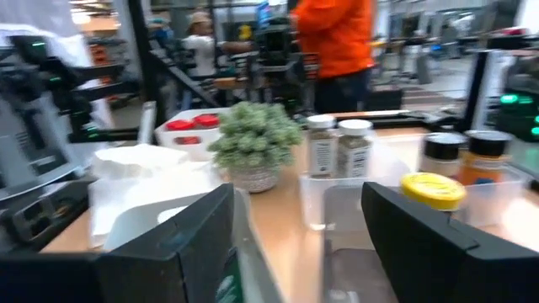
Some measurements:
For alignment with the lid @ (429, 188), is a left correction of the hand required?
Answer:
no
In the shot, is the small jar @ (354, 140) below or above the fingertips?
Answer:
above
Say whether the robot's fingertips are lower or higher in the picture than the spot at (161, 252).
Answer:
higher
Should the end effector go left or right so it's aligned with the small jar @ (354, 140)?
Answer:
right
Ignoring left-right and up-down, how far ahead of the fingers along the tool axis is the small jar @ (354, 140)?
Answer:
307 millimetres
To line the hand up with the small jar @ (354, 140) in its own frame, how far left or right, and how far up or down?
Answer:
123 millimetres to the right; 77 millimetres down
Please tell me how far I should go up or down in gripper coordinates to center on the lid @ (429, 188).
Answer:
59 millimetres down
